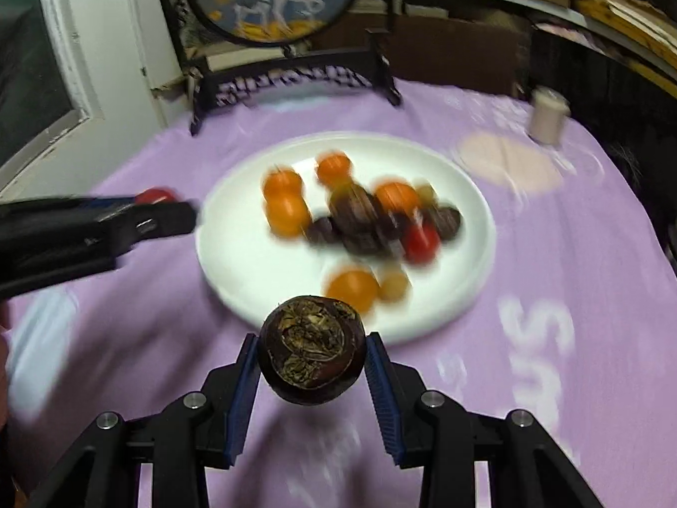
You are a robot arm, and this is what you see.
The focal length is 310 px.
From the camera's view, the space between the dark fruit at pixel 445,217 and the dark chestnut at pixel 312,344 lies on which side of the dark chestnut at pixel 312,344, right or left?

Right.

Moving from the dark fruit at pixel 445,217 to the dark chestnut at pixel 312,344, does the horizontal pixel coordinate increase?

No.

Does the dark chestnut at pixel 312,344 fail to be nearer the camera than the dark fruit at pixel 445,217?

No.

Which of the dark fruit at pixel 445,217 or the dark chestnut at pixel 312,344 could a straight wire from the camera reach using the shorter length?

The dark chestnut.

